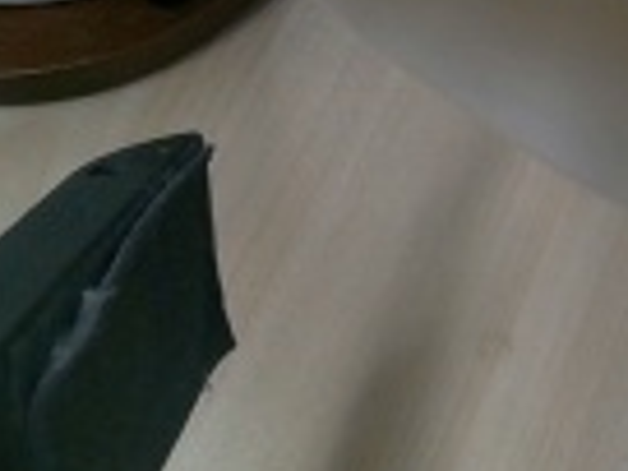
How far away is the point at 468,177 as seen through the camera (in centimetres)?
18.1

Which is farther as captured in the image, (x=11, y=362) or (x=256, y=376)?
(x=256, y=376)

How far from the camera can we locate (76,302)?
7.3 cm

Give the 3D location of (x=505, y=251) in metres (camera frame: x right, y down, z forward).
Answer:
(0.034, 0.003, 0.175)

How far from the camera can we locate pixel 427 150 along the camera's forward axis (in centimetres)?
18.3

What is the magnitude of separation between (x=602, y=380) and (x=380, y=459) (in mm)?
39

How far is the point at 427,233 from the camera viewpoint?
177 mm

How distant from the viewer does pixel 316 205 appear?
17.9 cm

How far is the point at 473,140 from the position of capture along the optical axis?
7.24 inches

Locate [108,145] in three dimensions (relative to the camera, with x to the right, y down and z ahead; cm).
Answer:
(-3.5, -1.6, 18.3)

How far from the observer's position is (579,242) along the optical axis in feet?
0.577

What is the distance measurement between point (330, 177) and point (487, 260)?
0.031 meters

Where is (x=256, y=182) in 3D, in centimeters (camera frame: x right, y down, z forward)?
(-0.9, -1.0, 18.0)

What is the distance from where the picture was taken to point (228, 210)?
0.584ft

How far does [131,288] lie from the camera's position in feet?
0.259

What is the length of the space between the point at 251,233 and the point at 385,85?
38mm

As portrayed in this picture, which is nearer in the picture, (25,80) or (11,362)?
(11,362)

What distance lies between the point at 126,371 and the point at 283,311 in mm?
92

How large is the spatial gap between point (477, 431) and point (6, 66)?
9.8cm

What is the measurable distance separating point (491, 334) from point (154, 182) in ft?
0.315
